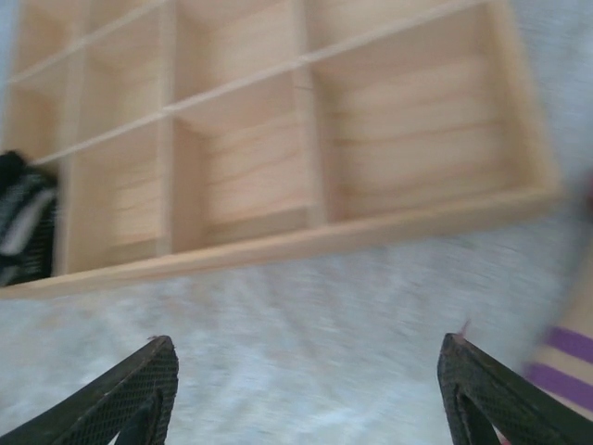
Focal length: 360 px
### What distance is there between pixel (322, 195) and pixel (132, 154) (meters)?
Looks like 0.20 meters.

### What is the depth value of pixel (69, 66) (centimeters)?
Around 36 centimeters.

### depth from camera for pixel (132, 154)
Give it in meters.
Looks like 0.32 meters.

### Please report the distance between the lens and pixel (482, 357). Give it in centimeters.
Close to 8 centimeters.

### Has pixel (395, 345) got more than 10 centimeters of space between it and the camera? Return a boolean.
True

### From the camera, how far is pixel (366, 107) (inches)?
Roughly 10 inches.

